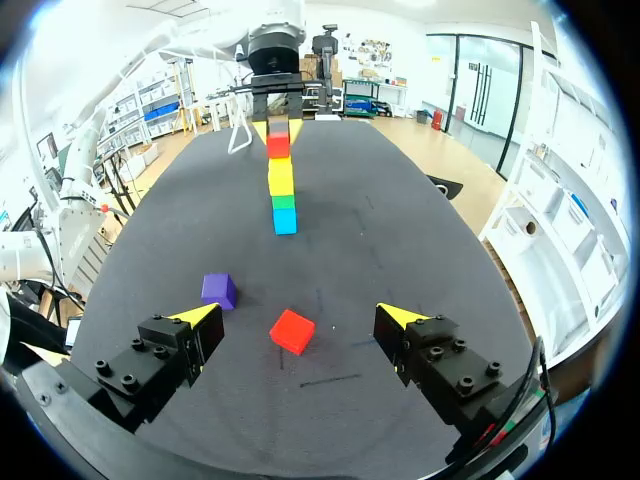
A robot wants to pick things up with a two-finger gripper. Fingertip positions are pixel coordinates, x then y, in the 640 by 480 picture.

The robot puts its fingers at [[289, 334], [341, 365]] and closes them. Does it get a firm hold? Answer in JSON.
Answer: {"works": false, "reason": "finger_hits_object"}

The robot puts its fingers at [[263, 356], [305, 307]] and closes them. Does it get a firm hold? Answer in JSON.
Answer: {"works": true}

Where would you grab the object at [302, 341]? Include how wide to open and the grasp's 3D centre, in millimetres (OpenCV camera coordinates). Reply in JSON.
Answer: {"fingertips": [[271, 323], [317, 349]], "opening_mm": 53, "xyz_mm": [-12, 102, 190]}

